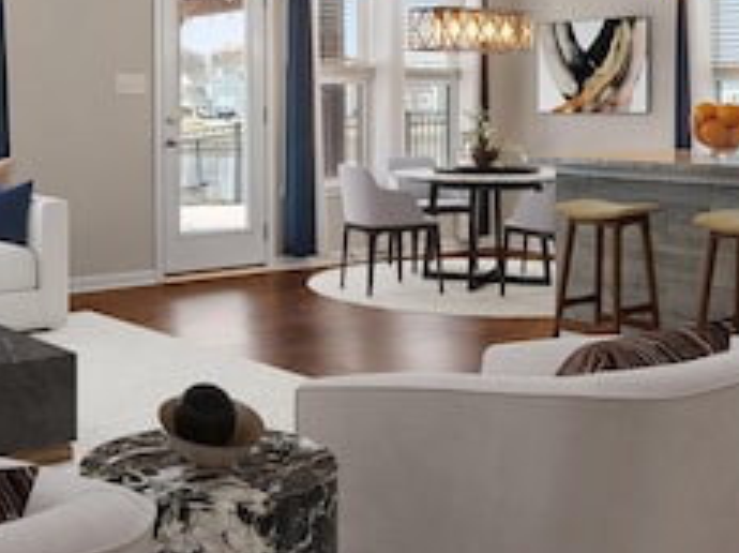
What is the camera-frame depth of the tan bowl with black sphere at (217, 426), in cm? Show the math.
Edge pixels: (159, 424), (264, 424)
True span parallel to the image plane ~ 16.9 cm
Apparent span = 264 - 159 = 105 px
Focal length ~ 1200 px
Distance = focal length * true span / apparent span = 1200 * 16.9 / 105 = 193.1 cm
